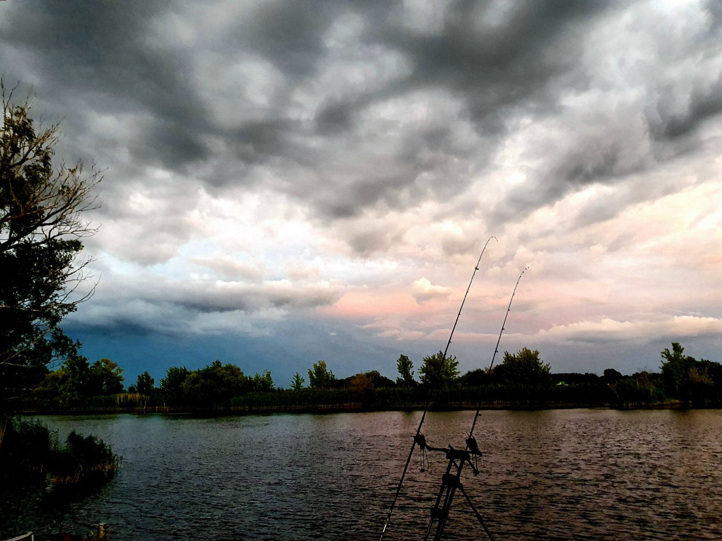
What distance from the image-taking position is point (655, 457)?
36.7m

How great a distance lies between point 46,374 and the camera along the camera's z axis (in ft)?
107

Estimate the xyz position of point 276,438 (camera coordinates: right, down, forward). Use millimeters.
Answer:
(-10936, 21872, 59906)

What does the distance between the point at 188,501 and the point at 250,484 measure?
5298 millimetres

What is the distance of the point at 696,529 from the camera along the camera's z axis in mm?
20016

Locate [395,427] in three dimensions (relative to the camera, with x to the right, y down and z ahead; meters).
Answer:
(5.16, 23.12, 67.81)

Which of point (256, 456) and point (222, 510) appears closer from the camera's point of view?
point (222, 510)

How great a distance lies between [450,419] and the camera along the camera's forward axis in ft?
244

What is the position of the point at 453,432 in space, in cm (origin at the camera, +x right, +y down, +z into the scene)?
(1135, 1995, 5675)

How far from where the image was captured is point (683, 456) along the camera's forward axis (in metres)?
36.4

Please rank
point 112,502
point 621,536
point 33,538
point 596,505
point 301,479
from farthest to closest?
point 301,479
point 112,502
point 596,505
point 621,536
point 33,538

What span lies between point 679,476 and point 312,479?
2484cm

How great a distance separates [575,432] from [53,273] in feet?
179

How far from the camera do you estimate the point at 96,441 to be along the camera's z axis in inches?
1628

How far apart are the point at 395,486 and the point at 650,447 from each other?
26.0 m

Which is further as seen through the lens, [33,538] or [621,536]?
[621,536]

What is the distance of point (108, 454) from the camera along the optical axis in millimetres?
37031

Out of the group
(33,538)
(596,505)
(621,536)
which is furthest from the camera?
(596,505)

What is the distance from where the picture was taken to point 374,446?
158 feet

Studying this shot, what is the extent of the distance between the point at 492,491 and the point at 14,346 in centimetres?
2851

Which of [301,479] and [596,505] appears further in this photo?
[301,479]

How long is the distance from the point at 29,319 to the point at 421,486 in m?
25.7

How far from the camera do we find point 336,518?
23922 mm
